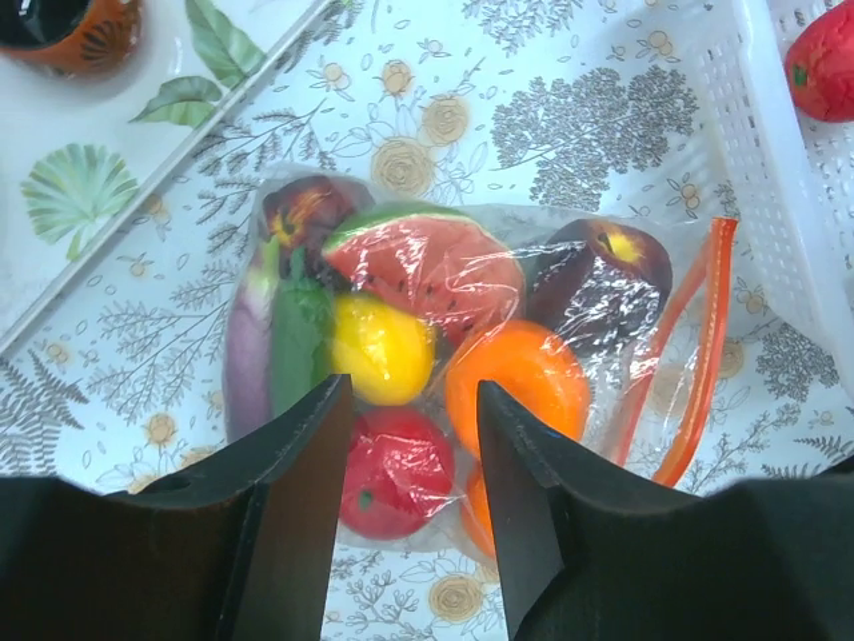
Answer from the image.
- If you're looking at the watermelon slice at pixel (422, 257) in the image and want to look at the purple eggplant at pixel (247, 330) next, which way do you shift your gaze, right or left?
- Left
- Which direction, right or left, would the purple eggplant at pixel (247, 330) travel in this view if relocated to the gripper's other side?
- Right
